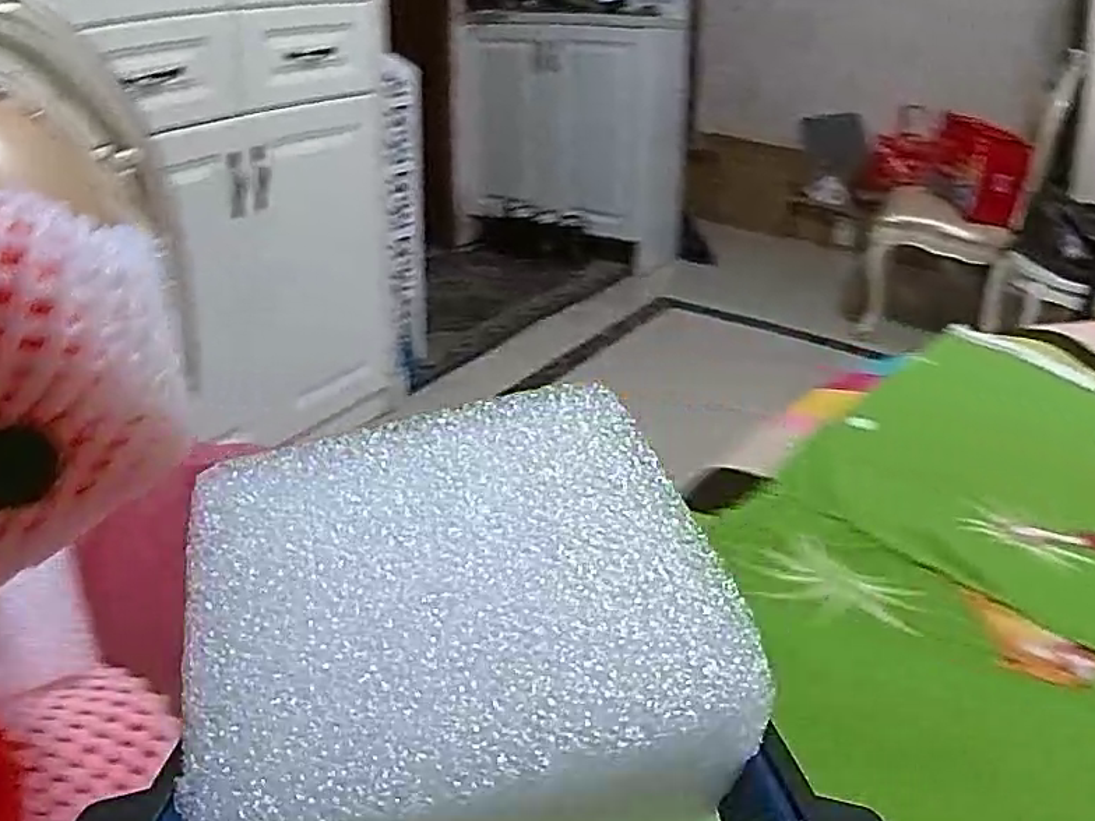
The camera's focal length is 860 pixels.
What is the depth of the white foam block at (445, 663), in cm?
10.3
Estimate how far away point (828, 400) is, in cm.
45.9
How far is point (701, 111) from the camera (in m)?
3.842
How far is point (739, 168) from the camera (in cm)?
368.0
